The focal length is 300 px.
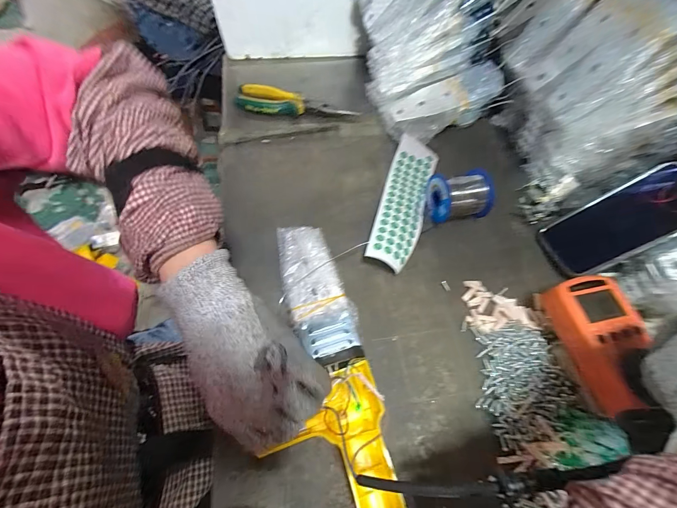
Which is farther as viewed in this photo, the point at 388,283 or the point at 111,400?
the point at 388,283

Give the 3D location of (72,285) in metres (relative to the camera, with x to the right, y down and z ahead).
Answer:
(-0.259, 0.031, 0.288)

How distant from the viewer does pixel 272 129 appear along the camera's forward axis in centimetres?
46.0

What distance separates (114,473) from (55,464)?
0.069m

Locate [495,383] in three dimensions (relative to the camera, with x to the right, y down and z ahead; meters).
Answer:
(0.166, 0.137, 0.313)

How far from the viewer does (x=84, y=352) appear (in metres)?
0.237

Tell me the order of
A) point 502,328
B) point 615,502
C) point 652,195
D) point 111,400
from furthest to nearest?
point 652,195 → point 502,328 → point 111,400 → point 615,502

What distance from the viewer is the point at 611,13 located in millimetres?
326

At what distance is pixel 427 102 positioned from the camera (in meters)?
0.449

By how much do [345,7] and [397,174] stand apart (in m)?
0.310

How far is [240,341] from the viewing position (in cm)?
21.0

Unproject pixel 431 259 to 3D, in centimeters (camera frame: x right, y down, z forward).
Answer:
(11.9, 0.7, 38.1)

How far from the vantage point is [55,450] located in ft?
0.591

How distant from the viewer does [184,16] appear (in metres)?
0.817

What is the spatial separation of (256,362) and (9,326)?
167 millimetres

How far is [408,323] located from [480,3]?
17.19 inches

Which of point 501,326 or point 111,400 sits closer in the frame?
point 111,400

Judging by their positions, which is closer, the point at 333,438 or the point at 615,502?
the point at 615,502

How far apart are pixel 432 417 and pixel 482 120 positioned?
45.8 cm

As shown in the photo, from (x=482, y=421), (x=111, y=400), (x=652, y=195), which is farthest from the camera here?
(x=652, y=195)

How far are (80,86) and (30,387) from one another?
22.4 centimetres

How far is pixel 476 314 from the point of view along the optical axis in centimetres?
34.7

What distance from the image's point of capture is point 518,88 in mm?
439
